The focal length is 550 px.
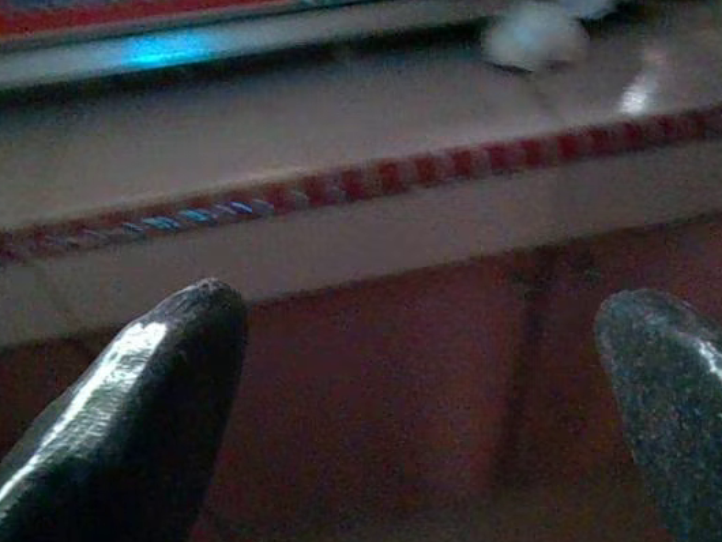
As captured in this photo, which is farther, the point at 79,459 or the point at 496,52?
the point at 496,52

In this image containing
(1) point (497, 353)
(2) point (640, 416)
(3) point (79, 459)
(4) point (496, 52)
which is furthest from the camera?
(1) point (497, 353)

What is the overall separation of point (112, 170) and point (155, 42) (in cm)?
7.7

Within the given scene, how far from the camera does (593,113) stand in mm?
293

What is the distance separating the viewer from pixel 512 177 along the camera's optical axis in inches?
10.93

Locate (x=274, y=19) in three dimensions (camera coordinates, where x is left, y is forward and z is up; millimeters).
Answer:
(49, 318, 142)

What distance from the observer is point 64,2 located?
0.308 meters

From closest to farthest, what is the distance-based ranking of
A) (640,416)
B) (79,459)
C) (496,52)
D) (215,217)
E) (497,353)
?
(79,459)
(640,416)
(215,217)
(496,52)
(497,353)

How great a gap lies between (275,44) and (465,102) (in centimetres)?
11.5

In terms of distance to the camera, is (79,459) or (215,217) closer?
(79,459)

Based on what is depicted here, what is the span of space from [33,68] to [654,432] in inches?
14.10

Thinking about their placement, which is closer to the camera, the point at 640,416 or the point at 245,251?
the point at 640,416

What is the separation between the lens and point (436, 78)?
0.342 metres

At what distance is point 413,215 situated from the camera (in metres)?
0.281

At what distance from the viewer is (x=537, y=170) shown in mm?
277

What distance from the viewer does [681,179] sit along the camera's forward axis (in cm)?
28.7

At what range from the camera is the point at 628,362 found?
8.6 cm

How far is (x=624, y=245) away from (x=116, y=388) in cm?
31.8

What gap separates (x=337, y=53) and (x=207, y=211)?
14.3 cm

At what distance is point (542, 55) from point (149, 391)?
31.6 cm

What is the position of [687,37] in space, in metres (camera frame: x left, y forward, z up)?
(-0.211, 0.351, 0.151)

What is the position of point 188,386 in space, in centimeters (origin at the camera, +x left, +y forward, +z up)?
(2.3, 7.4, -1.5)

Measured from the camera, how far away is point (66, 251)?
0.273m
